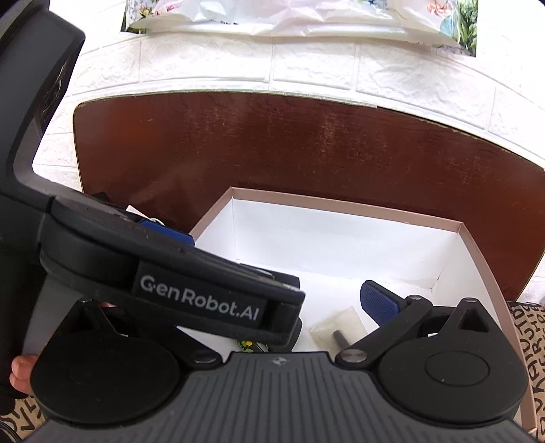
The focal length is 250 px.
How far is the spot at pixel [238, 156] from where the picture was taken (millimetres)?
Roughly 304mm.
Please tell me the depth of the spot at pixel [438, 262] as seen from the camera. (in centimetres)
Roughly 29.5cm.
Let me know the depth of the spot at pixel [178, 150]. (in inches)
Roughly 12.5in.
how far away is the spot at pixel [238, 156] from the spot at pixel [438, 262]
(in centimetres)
Roughly 29.9cm.
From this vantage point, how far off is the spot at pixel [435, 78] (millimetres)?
Roughly 235mm.
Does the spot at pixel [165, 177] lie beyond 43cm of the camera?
No.
